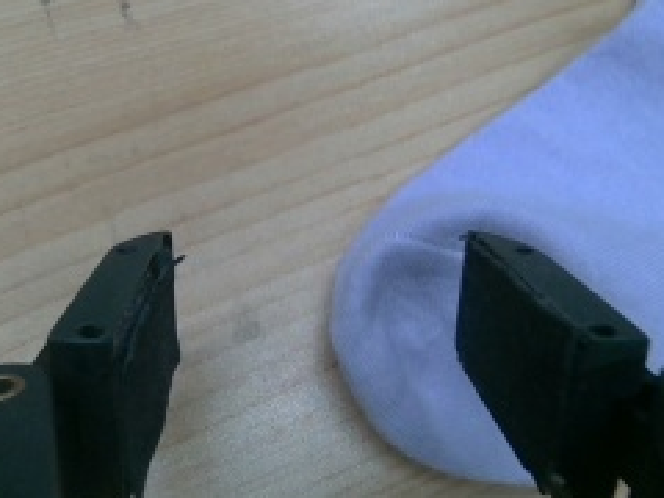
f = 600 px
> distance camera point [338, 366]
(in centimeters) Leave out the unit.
12.6
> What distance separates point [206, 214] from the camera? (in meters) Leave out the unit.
0.138
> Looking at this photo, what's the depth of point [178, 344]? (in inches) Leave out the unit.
4.8
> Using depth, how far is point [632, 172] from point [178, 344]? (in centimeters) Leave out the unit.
11.4
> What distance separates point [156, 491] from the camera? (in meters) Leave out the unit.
0.112
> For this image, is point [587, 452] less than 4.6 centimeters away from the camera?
No
